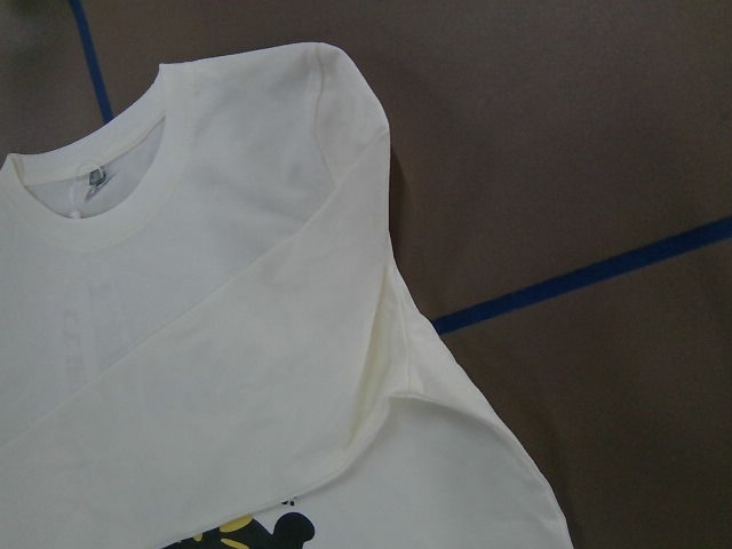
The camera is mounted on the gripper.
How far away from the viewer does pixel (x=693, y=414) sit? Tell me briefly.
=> From the lens, pixel (x=693, y=414) is about 26.6 cm away.
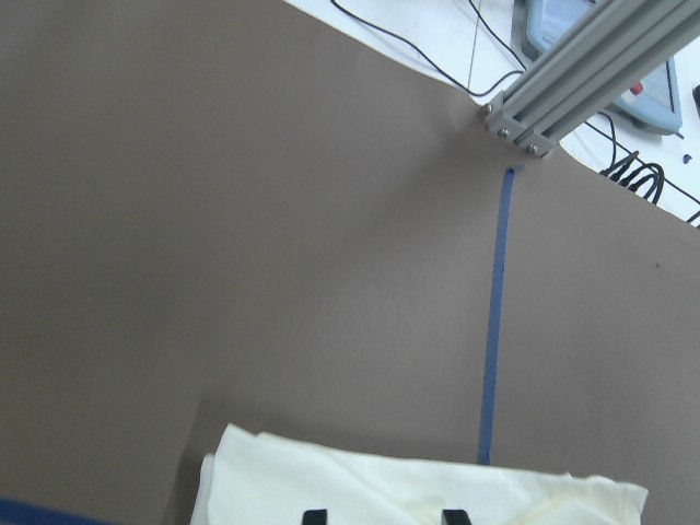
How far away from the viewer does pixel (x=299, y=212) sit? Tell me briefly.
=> From the lens, pixel (x=299, y=212) is about 34.5 cm away.
